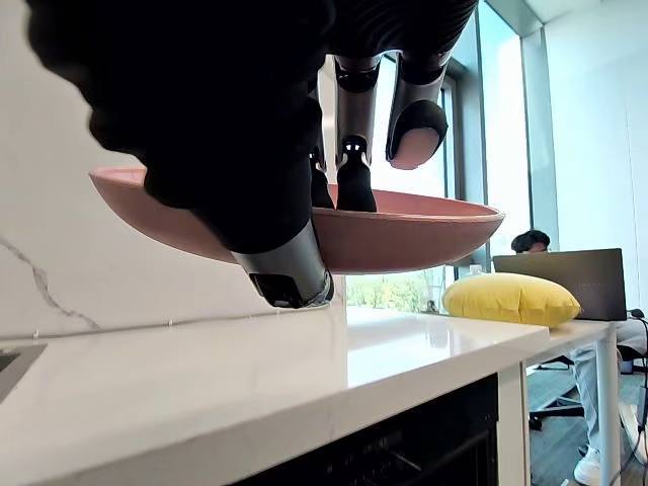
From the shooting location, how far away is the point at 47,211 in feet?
1.540

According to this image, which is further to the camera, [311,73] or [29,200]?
[29,200]

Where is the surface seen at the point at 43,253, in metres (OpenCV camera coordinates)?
(-0.416, 0.000, 0.468)

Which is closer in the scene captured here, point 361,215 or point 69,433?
point 361,215

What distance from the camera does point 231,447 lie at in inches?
6.53

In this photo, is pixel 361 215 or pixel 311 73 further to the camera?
pixel 361 215

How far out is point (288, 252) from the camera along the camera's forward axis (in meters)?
0.077

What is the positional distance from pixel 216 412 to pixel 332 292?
0.411 ft

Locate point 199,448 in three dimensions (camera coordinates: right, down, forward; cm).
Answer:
(-5.9, 9.9, 15.6)

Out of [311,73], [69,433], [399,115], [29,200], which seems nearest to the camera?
[311,73]

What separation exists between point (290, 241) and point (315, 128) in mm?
26

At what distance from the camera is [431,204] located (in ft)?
0.682

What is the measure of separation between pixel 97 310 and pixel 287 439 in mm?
465

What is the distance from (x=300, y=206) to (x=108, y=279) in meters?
0.563

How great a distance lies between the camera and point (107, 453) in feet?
0.464

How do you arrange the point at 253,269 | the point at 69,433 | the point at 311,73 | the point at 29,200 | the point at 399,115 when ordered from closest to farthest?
the point at 311,73 < the point at 253,269 < the point at 399,115 < the point at 69,433 < the point at 29,200

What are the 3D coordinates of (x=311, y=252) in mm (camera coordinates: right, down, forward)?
(-1, 0, 82)

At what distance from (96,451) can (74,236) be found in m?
0.460

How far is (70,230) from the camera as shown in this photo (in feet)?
1.591

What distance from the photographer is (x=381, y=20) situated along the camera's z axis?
0.064 m

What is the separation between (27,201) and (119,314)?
21.5 centimetres

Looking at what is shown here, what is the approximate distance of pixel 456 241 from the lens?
4.01 inches

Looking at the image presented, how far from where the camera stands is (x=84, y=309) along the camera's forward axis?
495 millimetres
